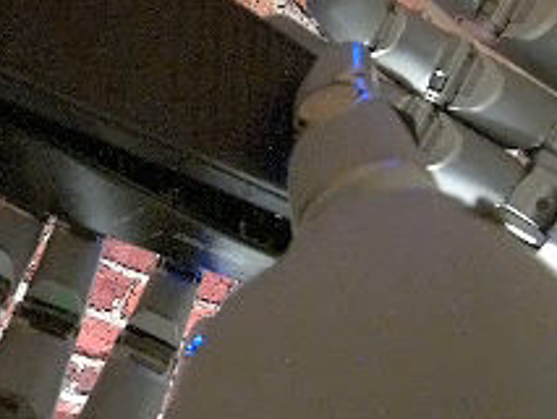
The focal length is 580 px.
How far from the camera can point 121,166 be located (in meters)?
0.104

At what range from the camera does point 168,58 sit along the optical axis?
3.96 inches

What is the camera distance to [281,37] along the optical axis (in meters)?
0.120

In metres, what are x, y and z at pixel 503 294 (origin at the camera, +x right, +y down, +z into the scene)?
(0.021, 0.008, 0.062)

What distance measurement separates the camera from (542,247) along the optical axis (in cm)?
19.9

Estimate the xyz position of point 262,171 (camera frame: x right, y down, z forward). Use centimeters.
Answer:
(-0.4, -0.6, 11.0)

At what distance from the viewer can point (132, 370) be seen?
0.123 meters

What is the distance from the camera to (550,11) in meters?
0.194

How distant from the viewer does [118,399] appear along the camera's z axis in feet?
0.383

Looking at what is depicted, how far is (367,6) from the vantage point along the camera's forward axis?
184 mm

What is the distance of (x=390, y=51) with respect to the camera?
0.615 ft

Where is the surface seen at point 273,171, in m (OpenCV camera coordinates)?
(-0.002, -0.006, 0.112)
